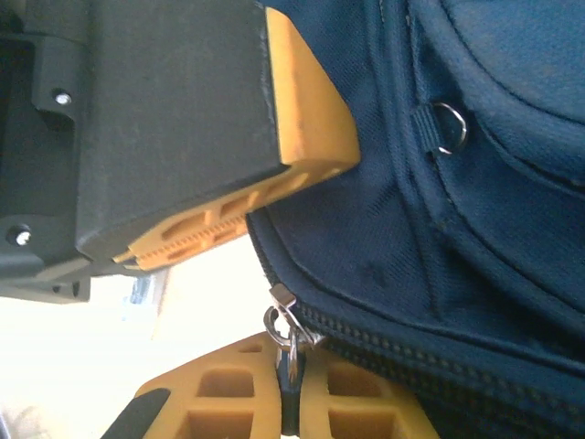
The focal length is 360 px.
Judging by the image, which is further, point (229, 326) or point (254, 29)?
point (229, 326)

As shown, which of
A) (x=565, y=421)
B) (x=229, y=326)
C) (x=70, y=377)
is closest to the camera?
(x=565, y=421)

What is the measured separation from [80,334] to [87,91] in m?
0.266

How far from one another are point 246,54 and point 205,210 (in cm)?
3.2

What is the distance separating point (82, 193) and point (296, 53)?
0.165 ft

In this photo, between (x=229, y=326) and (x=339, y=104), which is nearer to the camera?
(x=339, y=104)

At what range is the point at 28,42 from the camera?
65 millimetres

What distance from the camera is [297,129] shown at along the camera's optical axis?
0.070 meters

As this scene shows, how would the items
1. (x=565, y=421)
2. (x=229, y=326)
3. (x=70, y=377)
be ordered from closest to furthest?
(x=565, y=421) → (x=229, y=326) → (x=70, y=377)

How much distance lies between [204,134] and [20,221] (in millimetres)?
35

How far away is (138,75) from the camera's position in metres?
0.066

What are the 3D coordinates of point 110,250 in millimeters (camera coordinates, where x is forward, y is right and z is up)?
(68, -34, -6)

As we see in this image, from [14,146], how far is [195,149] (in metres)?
0.033

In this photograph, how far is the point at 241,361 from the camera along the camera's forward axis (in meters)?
0.073

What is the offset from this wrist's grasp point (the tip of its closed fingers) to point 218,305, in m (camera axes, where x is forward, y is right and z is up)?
(0.099, -0.039, -0.013)

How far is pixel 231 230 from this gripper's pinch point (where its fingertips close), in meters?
0.037

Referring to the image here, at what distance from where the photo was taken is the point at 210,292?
0.197 m

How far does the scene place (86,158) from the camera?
0.065 m

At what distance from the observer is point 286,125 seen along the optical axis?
69 millimetres

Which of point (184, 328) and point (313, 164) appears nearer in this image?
point (313, 164)

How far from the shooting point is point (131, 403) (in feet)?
0.193

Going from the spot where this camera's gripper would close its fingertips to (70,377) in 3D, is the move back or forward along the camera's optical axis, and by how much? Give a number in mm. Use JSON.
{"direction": "forward", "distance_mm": 181}

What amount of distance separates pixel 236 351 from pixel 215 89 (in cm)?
5.4

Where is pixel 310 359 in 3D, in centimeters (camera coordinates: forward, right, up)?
(7.4, 0.4, -2.9)

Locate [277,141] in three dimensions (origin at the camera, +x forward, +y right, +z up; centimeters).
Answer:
(6.8, -0.2, 1.4)

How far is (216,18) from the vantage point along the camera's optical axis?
0.072 m

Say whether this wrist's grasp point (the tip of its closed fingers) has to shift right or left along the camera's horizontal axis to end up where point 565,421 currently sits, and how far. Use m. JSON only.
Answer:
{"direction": "right", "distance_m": 0.043}
